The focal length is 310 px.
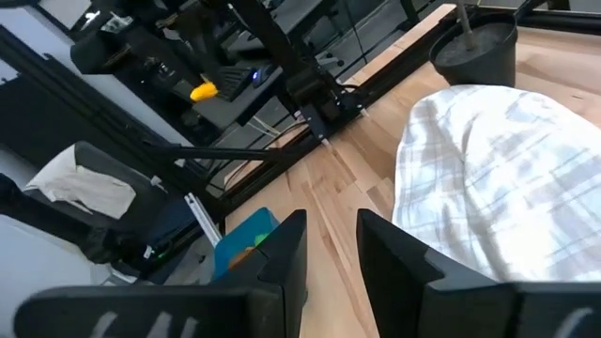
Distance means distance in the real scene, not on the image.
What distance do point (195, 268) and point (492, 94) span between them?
6.788 ft

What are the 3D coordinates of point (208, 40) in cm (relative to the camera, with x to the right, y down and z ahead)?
(-9.8, -12.8, 30.1)

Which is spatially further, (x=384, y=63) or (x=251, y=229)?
(x=384, y=63)

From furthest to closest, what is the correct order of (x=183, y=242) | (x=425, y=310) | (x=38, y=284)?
(x=38, y=284), (x=183, y=242), (x=425, y=310)

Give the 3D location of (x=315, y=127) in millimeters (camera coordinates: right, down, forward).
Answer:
(23, -98, 711)

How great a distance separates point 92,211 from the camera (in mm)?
1630

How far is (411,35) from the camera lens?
781mm

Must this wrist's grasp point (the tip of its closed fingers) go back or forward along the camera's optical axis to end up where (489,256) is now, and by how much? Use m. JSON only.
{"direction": "forward", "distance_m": 0.216}

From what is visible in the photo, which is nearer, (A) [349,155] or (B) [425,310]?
(B) [425,310]

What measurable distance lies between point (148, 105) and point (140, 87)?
19.6 cm

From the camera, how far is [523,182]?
0.345 meters

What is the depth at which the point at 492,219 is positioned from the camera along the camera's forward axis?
0.344 meters

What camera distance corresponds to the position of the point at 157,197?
1865 millimetres

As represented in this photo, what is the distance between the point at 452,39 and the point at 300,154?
0.381 meters

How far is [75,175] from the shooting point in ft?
5.231

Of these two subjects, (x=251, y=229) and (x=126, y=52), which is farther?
(x=251, y=229)

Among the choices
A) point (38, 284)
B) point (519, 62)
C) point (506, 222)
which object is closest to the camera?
point (506, 222)

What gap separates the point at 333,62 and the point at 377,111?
109.68 inches

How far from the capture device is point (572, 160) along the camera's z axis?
322 millimetres

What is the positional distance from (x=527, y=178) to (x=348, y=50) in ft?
10.595

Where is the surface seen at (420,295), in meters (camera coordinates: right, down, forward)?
(0.022, 0.024, 0.058)

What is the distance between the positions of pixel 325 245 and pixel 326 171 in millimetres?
180

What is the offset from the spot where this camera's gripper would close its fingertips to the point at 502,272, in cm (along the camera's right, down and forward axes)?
(18.8, 8.6, 19.5)

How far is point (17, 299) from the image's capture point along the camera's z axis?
8.224 ft

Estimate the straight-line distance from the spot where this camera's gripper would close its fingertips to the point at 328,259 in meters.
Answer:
0.384

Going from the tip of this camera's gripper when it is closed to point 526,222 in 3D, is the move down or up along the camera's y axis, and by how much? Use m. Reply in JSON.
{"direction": "down", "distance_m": 0.038}

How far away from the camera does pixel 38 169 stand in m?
2.531
